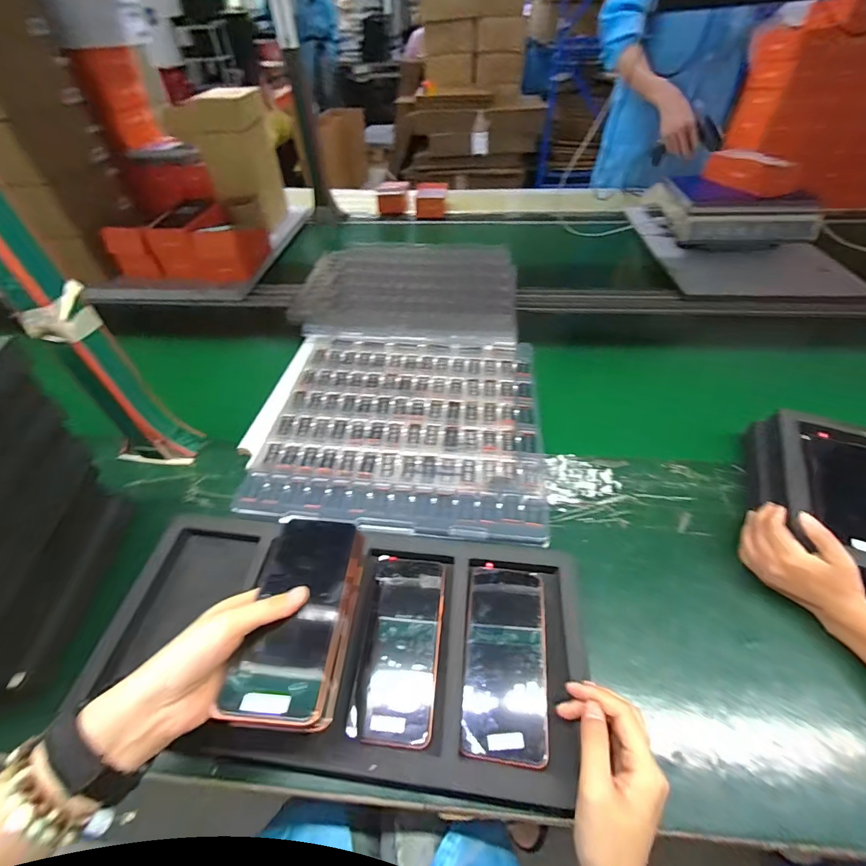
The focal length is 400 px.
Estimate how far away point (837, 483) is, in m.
0.466
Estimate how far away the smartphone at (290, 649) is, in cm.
35.2
